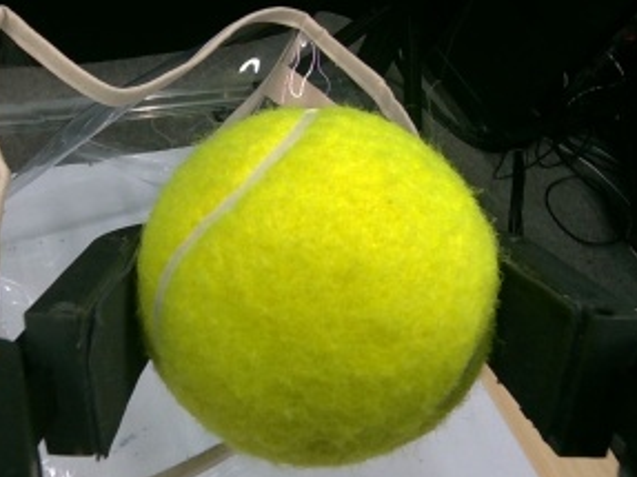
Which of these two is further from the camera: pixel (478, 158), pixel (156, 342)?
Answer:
Pixel (478, 158) lies farther out.
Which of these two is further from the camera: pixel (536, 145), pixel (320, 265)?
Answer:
Pixel (536, 145) lies farther out.
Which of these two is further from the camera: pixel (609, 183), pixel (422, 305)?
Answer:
Pixel (609, 183) lies farther out.
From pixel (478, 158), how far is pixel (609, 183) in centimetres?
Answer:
Somewhere around 46 centimeters.
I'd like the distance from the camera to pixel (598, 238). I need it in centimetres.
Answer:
Approximately 156 centimeters.
